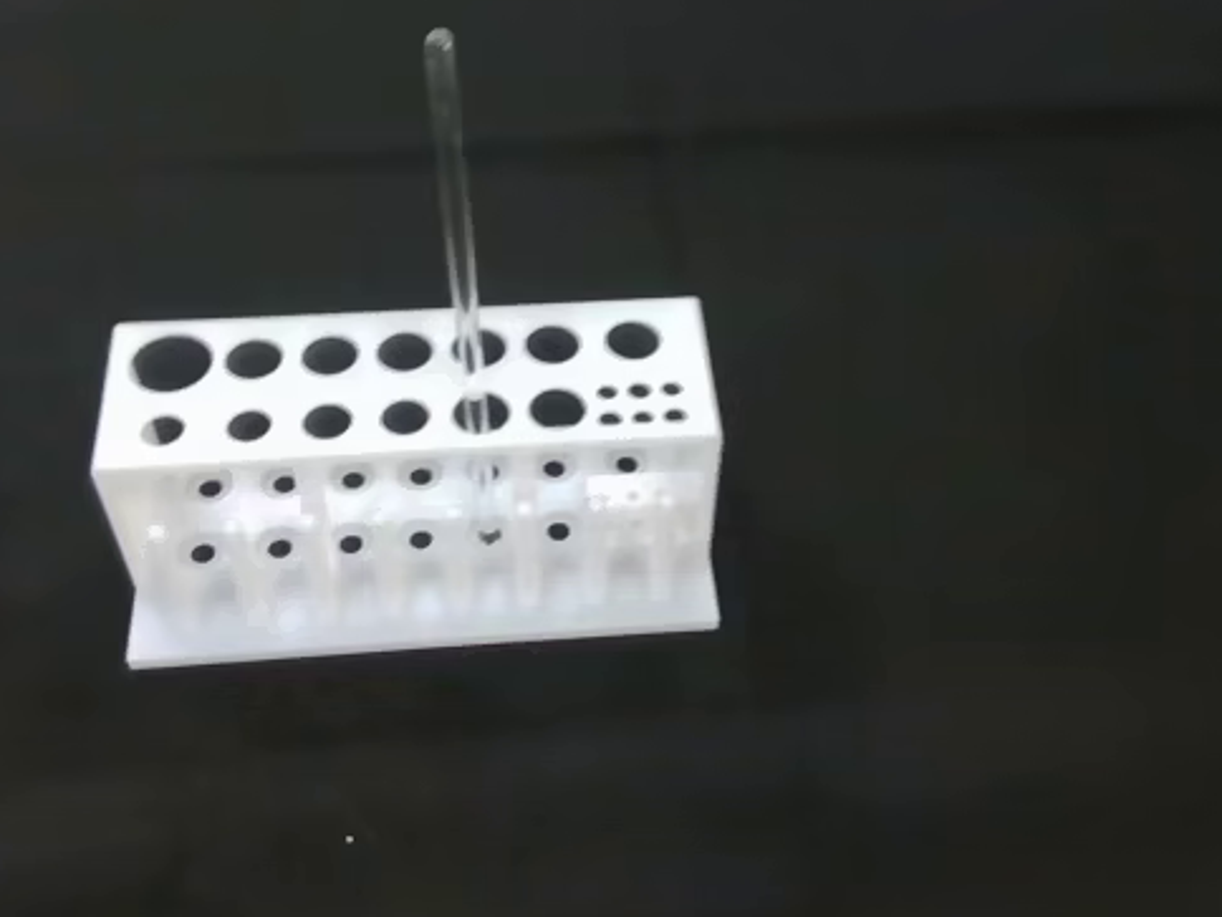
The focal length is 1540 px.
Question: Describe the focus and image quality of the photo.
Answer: Slightly blurry, with bright glare in places

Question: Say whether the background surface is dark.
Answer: Yes, it is dark.

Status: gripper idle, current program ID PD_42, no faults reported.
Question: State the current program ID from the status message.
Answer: PD_42

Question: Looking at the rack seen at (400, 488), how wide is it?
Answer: 0.132 meters.

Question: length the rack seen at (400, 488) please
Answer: 0.228 meters.

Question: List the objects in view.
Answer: White rack with holes, clear glass rod

